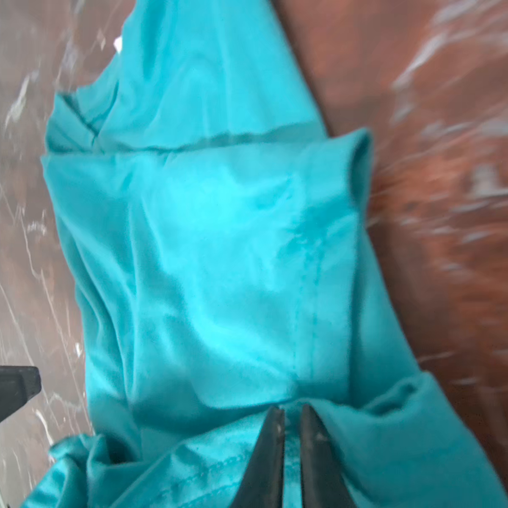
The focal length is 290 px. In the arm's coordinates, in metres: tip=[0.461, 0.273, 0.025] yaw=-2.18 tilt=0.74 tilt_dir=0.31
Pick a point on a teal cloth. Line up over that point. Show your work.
Teal cloth: pixel (207, 191)
Going straight down, the gripper lands at: (287, 417)
Error right in the image ≈ -0.033 m
Error up in the image ≈ 0.072 m
Image right, in the arm's axes = (cos(yaw), sin(yaw)) = (cos(-2.18), sin(-2.18)) = (-0.572, -0.820)
Image up, in the arm's axes = (-sin(yaw), cos(yaw)) = (0.820, -0.572)
Move = error right × image right + error up × image up = -0.033 × (-0.572, -0.820) + 0.072 × (0.820, -0.572) = (0.078, -0.014) m
New position = tip + move = (0.461, 0.273) + (0.078, -0.014) = (0.539, 0.259) m
Distance to move = √(0.078² + (-0.014)²) = 0.079 m
Lined up already (within 0.02 m)? 0.079 ≥ 0.02, so no
